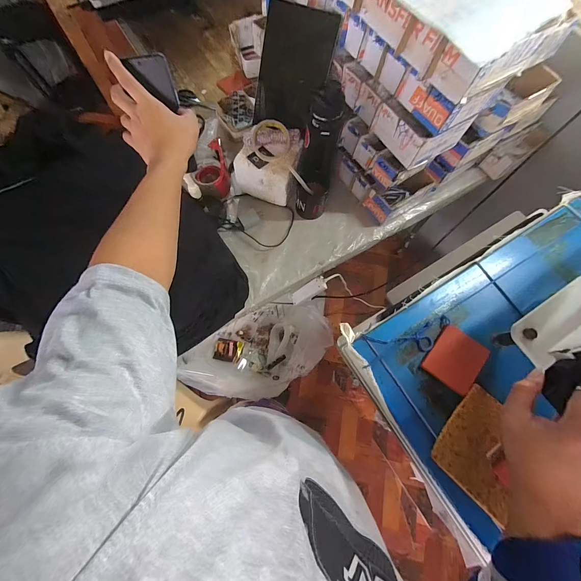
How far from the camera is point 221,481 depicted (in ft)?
0.646

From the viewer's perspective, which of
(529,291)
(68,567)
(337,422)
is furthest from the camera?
(337,422)

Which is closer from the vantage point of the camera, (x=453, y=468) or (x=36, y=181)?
(x=453, y=468)

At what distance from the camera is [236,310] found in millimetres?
647

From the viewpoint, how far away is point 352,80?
0.635 meters

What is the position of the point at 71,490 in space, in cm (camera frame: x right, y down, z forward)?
(-10.2, 9.3, 13.1)

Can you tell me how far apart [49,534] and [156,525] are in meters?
0.047

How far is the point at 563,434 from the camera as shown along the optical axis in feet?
0.844

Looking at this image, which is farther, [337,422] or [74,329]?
[337,422]

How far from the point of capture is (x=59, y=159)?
69.8cm

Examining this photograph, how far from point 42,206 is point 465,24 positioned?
915mm

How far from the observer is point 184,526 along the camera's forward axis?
15.7 centimetres

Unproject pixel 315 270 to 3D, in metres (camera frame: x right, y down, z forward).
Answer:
(0.065, -0.050, 0.723)

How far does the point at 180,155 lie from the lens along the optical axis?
0.420m

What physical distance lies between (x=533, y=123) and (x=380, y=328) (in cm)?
83.3

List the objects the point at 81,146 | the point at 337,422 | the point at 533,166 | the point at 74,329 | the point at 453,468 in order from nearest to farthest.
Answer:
the point at 74,329 → the point at 453,468 → the point at 81,146 → the point at 533,166 → the point at 337,422

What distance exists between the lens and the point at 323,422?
1331 mm

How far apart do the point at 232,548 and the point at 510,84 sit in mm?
1024

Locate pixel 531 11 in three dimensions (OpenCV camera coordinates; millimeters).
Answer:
(361, -418, 423)

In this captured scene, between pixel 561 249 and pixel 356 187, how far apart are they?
464mm

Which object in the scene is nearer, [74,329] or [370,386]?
[74,329]

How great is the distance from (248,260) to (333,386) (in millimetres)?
892

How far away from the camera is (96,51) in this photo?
1.522 m
